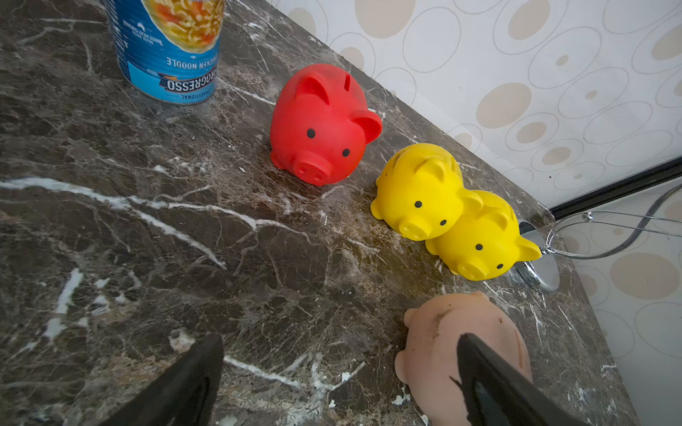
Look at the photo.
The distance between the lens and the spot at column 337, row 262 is 26.3 centimetres.
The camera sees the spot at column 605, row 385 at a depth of 45.1 centimetres.
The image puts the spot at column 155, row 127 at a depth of 22.3 centimetres.
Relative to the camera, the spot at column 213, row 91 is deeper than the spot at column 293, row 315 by 5.2 centimetres.
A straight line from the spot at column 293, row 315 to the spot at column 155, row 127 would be 20.8 centimetres long.
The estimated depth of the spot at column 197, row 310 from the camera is 18.3 centimetres.
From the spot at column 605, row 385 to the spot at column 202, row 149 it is 76.8 centimetres.
